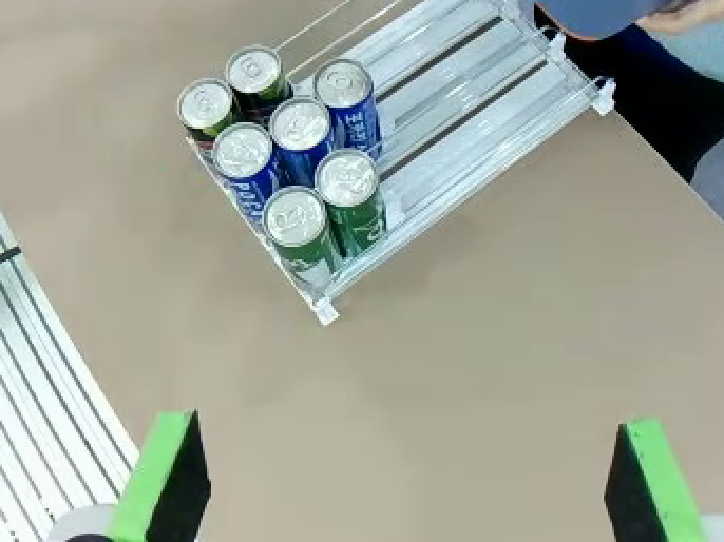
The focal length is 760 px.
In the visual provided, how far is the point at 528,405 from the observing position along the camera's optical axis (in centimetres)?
68.1

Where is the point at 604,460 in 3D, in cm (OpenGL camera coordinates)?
(22.0, -17.6, -65.9)

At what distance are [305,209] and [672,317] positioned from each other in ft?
1.203

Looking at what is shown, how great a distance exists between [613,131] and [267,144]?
0.366m

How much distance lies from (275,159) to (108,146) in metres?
0.265

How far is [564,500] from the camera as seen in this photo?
0.652 meters

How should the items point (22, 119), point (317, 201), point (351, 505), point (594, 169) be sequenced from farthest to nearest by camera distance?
1. point (22, 119)
2. point (594, 169)
3. point (351, 505)
4. point (317, 201)

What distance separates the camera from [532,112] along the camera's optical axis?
76.1cm

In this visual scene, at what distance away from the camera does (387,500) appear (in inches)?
26.30

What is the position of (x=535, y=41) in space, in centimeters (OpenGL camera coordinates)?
(18.8, 25.0, -78.8)

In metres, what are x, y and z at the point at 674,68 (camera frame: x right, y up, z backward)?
(0.370, 0.237, -0.827)

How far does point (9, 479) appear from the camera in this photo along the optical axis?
83.4cm

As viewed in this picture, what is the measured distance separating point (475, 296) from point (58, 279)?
431 millimetres

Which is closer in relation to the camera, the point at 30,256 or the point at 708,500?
the point at 708,500

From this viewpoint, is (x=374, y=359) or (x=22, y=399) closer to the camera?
(x=374, y=359)

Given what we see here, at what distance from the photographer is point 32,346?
0.881 m

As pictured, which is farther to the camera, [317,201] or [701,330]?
[701,330]

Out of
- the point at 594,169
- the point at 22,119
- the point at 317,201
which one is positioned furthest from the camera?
the point at 22,119

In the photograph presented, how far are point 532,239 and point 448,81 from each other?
0.194m

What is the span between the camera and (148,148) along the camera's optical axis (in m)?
0.797

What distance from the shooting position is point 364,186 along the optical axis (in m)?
0.607

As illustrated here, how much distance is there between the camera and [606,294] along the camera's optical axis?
2.308ft

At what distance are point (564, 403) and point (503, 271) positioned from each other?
14.0cm
